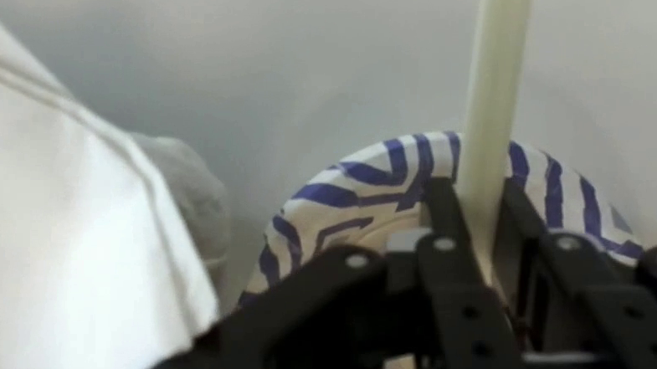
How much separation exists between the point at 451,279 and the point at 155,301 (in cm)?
5.3

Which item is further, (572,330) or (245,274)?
(245,274)

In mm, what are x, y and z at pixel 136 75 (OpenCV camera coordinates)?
(-64, -37, 207)

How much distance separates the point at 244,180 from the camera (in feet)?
0.701

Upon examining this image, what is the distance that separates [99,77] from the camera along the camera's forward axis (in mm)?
205

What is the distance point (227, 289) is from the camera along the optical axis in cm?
21.2

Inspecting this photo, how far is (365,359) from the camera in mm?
123

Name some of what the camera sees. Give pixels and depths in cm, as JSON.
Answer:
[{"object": "plain white spoon", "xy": [498, 59], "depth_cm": 13.1}]

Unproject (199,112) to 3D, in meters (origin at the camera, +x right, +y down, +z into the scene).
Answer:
(-0.044, -0.025, 0.211)

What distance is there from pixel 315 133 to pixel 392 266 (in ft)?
0.322

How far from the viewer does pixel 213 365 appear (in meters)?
0.094

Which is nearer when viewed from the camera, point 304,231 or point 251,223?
point 304,231

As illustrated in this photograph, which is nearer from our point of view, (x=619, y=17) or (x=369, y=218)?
(x=369, y=218)

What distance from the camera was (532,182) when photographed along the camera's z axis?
0.622 feet

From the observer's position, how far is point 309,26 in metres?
0.217

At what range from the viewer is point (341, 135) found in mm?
219

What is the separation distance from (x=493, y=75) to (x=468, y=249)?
0.128ft
